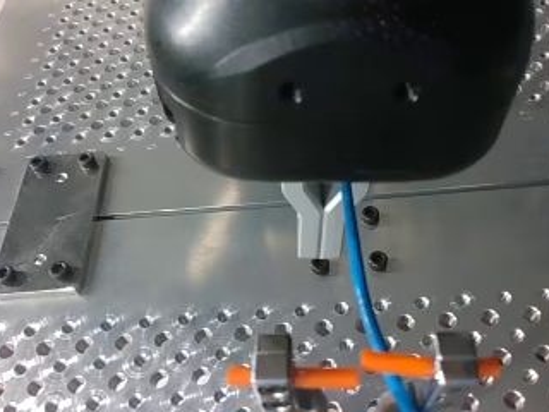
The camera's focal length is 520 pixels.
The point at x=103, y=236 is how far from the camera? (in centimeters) 30.2 centimeters
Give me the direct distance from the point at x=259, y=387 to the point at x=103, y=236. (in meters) 0.244 meters
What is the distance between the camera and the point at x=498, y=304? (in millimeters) 255 millimeters
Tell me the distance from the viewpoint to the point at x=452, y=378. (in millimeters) 76 millimeters
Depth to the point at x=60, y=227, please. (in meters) 0.303 meters
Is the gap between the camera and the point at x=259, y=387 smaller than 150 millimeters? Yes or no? yes
